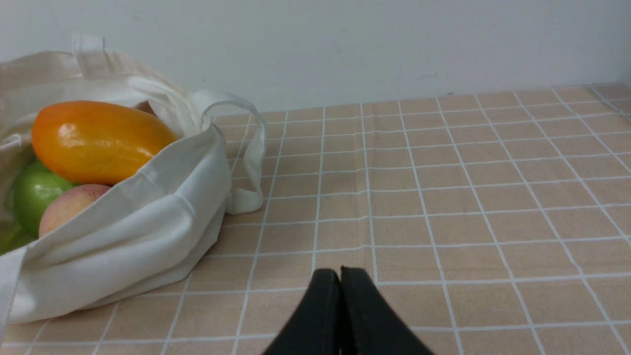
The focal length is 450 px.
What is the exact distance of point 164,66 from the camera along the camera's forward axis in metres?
0.56

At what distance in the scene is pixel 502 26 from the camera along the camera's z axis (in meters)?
0.54

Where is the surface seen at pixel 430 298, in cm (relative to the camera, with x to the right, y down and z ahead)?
(8.6, 8.7, 33.6)

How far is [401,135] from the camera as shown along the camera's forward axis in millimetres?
531

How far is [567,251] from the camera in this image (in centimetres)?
36.7

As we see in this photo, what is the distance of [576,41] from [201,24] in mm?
456

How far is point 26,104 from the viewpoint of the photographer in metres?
0.38

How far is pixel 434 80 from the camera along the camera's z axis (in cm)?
58.5

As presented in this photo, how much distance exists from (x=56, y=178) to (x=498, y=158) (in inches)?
16.61

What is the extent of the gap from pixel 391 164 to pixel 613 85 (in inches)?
14.06

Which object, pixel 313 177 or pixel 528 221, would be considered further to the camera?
pixel 313 177

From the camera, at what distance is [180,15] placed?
20.57 inches

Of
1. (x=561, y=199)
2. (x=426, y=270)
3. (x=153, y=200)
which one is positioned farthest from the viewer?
(x=561, y=199)

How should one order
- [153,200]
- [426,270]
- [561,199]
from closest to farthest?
[153,200] → [426,270] → [561,199]

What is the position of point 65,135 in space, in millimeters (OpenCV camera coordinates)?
(-179, -33, 323)

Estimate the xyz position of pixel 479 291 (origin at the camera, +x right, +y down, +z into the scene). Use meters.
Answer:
(0.039, 0.026, 0.107)

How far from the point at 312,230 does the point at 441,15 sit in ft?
1.02

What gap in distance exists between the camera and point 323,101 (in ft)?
1.96

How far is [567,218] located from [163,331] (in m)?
0.35

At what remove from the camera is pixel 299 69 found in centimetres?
56.9

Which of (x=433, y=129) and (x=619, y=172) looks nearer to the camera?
(x=619, y=172)

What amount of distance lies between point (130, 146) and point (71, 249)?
0.281ft

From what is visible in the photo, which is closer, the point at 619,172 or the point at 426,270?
the point at 426,270
